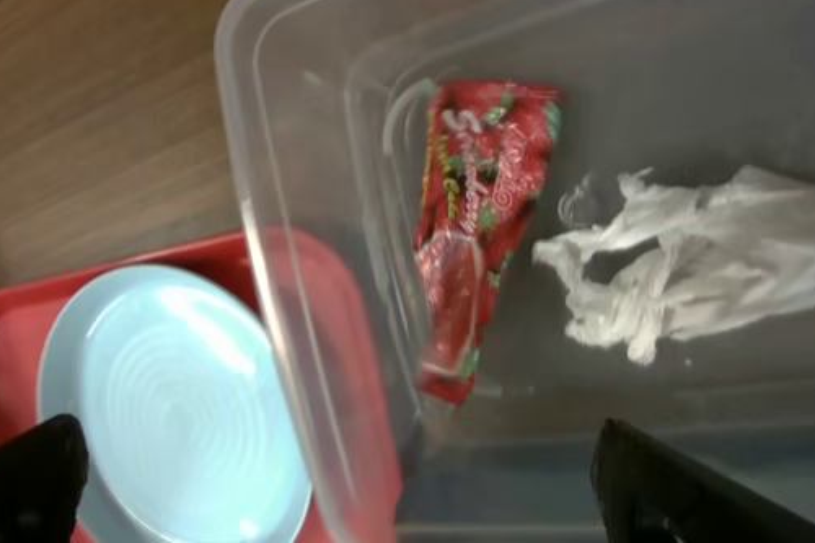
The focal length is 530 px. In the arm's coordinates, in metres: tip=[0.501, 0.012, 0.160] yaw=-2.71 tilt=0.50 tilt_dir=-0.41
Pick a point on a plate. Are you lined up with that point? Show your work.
Plate: at (157, 366)
Where the gripper would land: (451, 310)
Offset right in the picture: about -0.172 m
Offset up in the picture: about -0.048 m
Picture right, in the arm's axes = (cos(yaw), sin(yaw)) = (cos(-2.71), sin(-2.71)) = (-0.908, -0.418)
Picture up, in the arm's axes = (-sin(yaw), cos(yaw)) = (0.418, -0.908)
Move = offset right * picture right + offset up * picture up = -0.172 * (-0.908, -0.418) + (-0.048) * (0.418, -0.908) = (0.136, 0.115) m
Goal = tip + move = (0.501, 0.012) + (0.136, 0.115) = (0.637, 0.127) m
Length of the move = sqrt(0.136^2 + 0.115^2) = 0.178 m
Lined up (within 0.02 m)? 0.178 >= 0.02, so no
